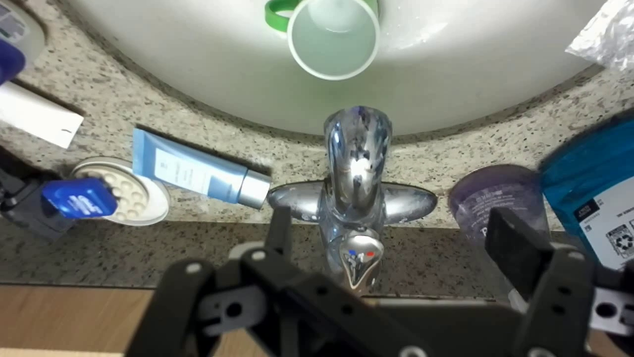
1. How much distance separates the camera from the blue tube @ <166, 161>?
It's 308 mm away.
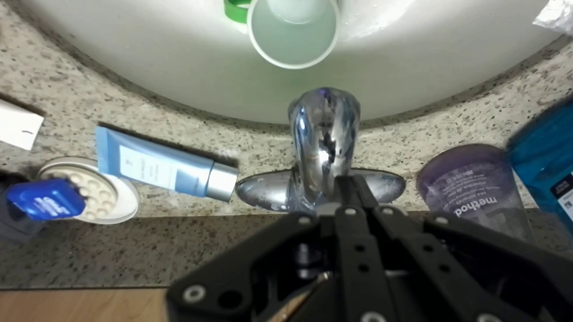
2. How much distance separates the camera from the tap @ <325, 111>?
It's 185 mm away.
